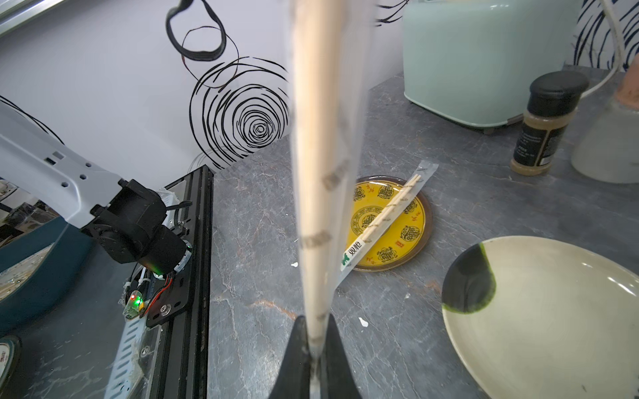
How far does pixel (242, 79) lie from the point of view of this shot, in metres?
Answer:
It's 0.557 metres away.
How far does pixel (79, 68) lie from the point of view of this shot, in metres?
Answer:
It's 0.453 metres away.
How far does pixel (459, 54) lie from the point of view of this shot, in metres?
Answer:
It's 0.312 metres away.
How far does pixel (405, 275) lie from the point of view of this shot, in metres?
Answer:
It's 0.256 metres away.
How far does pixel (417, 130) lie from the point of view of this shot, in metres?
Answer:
It's 0.417 metres away.
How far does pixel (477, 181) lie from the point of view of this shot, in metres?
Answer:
It's 0.302 metres away.
